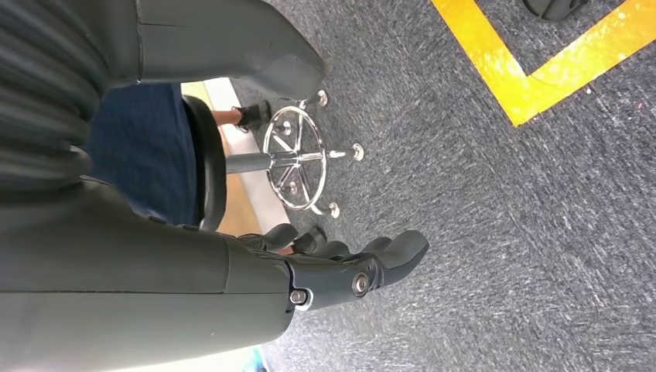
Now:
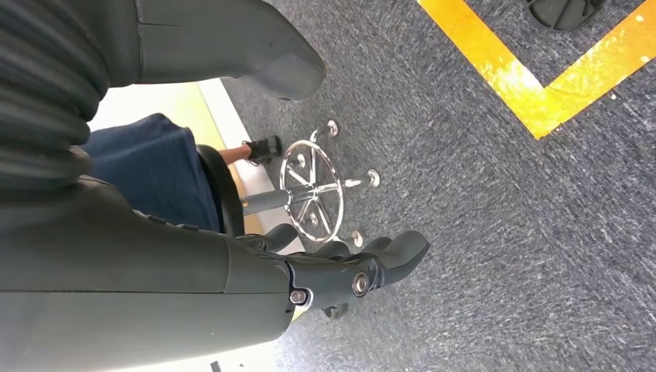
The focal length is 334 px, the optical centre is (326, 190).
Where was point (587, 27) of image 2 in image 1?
[573, 19]
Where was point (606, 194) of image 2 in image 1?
[571, 183]
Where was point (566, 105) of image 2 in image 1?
[545, 96]
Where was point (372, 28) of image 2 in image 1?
[368, 0]
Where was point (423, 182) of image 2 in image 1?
[405, 160]
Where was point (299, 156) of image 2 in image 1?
[286, 123]
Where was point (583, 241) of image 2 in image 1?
[546, 226]
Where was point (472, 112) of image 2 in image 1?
[457, 95]
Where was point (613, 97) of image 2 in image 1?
[588, 91]
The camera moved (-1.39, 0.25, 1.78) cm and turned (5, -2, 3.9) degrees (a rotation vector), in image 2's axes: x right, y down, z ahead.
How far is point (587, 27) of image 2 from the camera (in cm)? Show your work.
Match in image 1: (573, 19)
Lens distortion: small
With the camera's turn undone = (573, 19) rotated by (-5, 2, -3.9) degrees = (569, 34)
Shift in x = 569 - 587 = -18 px
Pixels from centre = 569 - 326 = 243 px
Depth = (focal length · move right - pixels from centre · move ahead) / shift = (334 · (-1.39) - 243 · 1.78) / (-18) = (-464.26 - 432.54) / (-18) = -896.8 / (-18) = 49.8 cm
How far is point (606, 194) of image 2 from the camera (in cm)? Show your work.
Match in image 1: (571, 183)
Lens distortion: small
With the camera's turn undone = (571, 183) rotated by (-5, 2, -3.9) degrees = (589, 195)
Shift in x = 589 - 606 = -17 px
Pixels from centre = 589 - 326 = 263 px
Depth = (focal length · move right - pixels from centre · move ahead) / shift = (334 · (-1.39) - 263 · 1.78) / (-17) = (-464.26 - 468.14) / (-17) = -932.4 / (-17) = 54.8 cm
